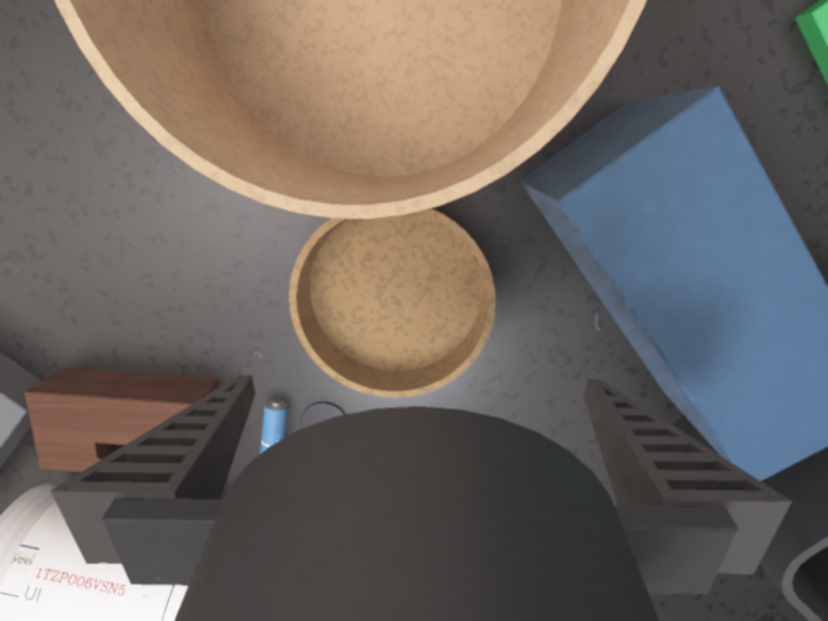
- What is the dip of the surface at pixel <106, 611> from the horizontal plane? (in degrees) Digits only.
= 26
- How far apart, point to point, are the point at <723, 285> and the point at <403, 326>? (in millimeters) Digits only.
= 124
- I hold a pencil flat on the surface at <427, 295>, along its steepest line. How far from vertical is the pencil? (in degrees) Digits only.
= 90
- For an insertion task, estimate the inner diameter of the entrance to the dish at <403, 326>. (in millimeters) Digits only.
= 77
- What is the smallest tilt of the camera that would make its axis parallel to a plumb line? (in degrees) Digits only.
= 19
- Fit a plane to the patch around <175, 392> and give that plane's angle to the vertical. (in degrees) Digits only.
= 0
